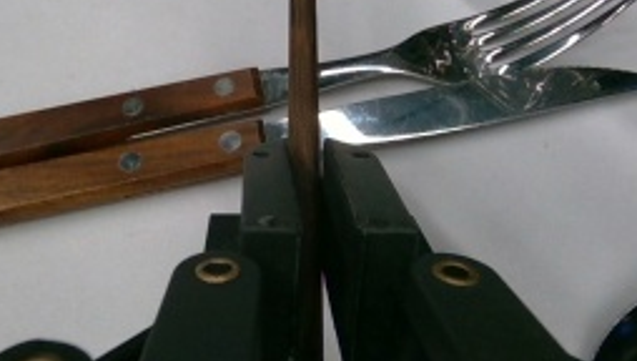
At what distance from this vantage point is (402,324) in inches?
2.96

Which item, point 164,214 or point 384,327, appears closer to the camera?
point 384,327

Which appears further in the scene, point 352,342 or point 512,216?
point 512,216

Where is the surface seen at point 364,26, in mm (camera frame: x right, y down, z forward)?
(14, -48, 170)

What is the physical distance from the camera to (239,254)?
72mm

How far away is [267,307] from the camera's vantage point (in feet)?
0.244

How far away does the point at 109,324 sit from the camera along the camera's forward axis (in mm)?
131

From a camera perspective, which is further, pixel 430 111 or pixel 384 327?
pixel 430 111

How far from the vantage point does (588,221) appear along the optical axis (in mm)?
143

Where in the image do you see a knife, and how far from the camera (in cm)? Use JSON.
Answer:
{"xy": [475, 101], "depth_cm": 15.3}

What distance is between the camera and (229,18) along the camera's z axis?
0.173 meters

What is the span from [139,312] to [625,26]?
0.159 meters

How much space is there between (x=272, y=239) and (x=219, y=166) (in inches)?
2.84

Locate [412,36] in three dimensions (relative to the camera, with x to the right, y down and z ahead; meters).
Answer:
(0.027, -0.043, 0.164)

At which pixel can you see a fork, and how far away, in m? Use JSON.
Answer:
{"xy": [475, 41], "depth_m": 0.162}

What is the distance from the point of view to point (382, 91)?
6.24 inches

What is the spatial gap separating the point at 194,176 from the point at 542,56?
0.334ft

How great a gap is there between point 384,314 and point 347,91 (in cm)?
9.3

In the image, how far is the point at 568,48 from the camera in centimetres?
15.7
